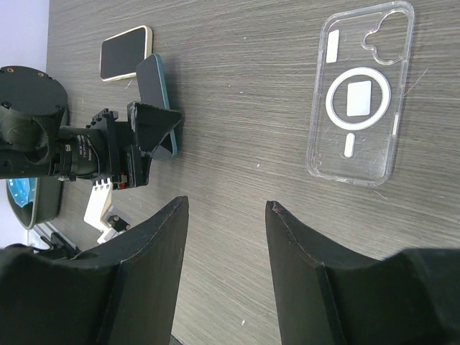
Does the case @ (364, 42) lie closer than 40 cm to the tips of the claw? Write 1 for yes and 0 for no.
1
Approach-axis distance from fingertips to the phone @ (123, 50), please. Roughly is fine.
Still 38 cm.
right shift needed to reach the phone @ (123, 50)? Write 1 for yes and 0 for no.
0
